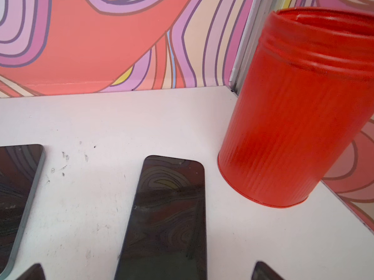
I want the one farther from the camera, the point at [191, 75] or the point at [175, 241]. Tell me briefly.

The point at [191, 75] is the more distant one.

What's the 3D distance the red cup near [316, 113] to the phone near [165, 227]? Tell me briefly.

It's about 15.0 cm.

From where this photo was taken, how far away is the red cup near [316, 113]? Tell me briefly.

Looks like 18.3 cm.

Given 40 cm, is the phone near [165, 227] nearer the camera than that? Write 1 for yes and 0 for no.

1

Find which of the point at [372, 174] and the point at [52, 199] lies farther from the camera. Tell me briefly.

The point at [372, 174], I'd say.

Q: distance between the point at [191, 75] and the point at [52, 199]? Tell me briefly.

I'd say 35.0 cm.

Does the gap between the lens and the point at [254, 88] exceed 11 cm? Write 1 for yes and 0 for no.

1

